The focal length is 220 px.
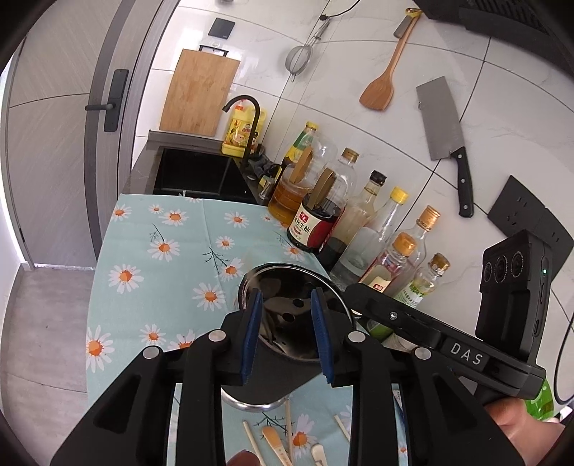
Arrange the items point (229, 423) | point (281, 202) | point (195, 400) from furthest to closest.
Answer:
point (281, 202) → point (229, 423) → point (195, 400)

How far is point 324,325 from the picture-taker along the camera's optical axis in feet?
0.293

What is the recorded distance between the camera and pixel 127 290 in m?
0.268

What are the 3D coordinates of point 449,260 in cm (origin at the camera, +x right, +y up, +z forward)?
(29.2, -3.6, 32.3)

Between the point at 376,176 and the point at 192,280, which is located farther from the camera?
the point at 376,176

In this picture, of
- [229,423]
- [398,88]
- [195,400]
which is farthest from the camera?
[398,88]

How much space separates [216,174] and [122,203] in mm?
560

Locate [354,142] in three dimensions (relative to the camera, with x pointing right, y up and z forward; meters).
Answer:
(0.173, 0.257, 0.522)

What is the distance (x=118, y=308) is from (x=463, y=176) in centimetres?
58.5

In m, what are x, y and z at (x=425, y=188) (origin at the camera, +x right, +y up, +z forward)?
(0.268, 0.101, 0.367)

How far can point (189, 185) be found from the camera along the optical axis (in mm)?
891

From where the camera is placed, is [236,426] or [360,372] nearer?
[360,372]

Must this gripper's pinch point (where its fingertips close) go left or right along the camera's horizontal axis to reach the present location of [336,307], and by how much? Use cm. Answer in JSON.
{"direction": "right", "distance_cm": 4.5}

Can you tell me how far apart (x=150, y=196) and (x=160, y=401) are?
53.8 cm

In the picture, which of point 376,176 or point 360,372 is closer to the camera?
point 360,372

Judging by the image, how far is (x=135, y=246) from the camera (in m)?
0.338

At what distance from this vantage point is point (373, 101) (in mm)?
446

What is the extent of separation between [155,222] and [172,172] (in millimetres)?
519

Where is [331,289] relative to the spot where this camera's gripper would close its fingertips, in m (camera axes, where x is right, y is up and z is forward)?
(0.042, -0.014, 0.082)

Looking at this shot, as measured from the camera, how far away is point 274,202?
610 millimetres

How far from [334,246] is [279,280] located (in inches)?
11.75

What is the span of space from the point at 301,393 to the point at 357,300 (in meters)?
0.207

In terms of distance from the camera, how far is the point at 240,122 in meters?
0.830

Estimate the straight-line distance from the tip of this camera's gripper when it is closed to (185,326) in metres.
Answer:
0.224

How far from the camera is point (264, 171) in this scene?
76.8 cm

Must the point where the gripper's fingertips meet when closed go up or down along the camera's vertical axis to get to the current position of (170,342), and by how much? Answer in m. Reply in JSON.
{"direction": "down", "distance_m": 0.103}

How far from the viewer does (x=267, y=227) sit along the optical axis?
0.564 metres
